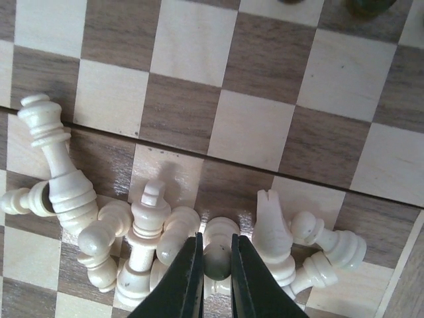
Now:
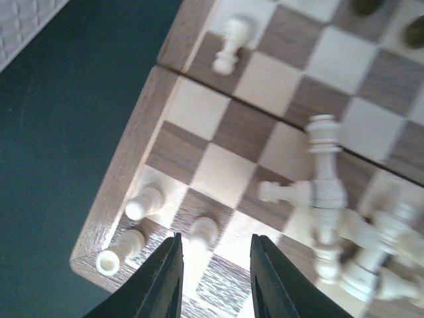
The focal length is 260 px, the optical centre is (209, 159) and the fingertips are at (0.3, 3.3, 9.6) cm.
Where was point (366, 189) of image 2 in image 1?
[129, 172]
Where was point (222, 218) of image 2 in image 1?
out of view
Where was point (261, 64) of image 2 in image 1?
out of view
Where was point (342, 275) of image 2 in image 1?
[117, 280]
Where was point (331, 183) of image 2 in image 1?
[63, 180]
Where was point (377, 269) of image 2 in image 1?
[147, 267]
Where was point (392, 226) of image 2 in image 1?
[141, 218]
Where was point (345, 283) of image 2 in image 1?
[117, 290]
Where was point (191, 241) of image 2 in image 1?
out of view
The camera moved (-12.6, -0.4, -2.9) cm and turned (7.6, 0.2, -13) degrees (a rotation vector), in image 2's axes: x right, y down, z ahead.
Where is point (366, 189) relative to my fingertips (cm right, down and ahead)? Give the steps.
In image 1: (129, 172)
Lens distortion: small
Without the rotation = (129, 172) rotated by (-7.6, -0.2, 13) degrees = (122, 188)
Shift in x = 122 − 366 = -244 px
Pixels from centre = 122 − 209 = -87 px
Depth = (focal length × move right − pixels from centre × move ahead) / shift = (260 × (-12.6) − (-87) × (-2.9)) / (-244) = (-3276 − 252.3) / (-244) = -3528.3 / (-244) = 14.5 cm
Right of the camera = (x − centre x) × depth / focal length = (366 − 209) × 14.5 / 260 = 8.8 cm
Down from the camera = (y − centre y) × depth / focal length = (189 − 159) × 14.5 / 260 = 1.7 cm
Offset = (right, down, depth) − fingertips = (8.8, 1.7, 14.5) − (0.3, 3.3, 9.6) = (8.5, -1.6, 4.9) cm
Is that point where the fingertips would close? no
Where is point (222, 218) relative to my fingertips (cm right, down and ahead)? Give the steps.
In image 1: out of view, so can't triangulate
Depth by eye ≈ 15.5 cm
Right of the camera = (x − centre x) × depth / focal length = (222 − 209) × 15.5 / 260 = 0.8 cm
Down from the camera = (y − centre y) × depth / focal length = (218 − 159) × 15.5 / 260 = 3.5 cm
Offset = (right, down, depth) − fingertips = (0.8, 3.5, 15.5) − (0.3, 3.3, 9.6) = (0.5, 0.2, 5.9) cm
Is that point where the fingertips would close? no
